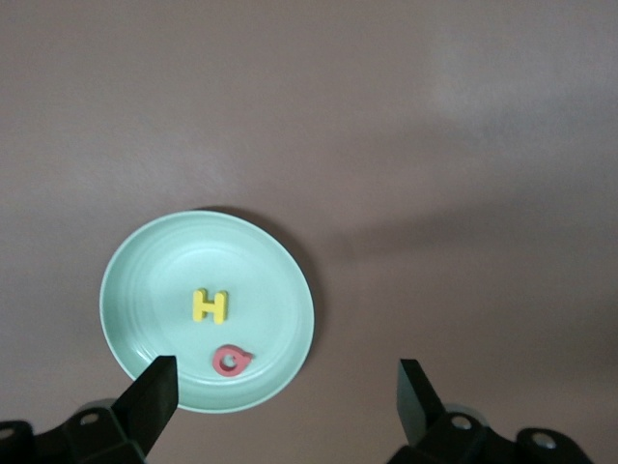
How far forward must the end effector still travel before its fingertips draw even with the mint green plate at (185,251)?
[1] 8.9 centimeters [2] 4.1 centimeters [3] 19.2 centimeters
3

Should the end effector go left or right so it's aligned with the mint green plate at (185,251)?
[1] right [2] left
2

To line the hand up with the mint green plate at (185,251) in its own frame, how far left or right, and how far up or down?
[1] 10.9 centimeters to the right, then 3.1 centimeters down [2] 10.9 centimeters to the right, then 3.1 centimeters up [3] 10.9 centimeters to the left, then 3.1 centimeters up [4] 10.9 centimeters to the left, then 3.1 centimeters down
3

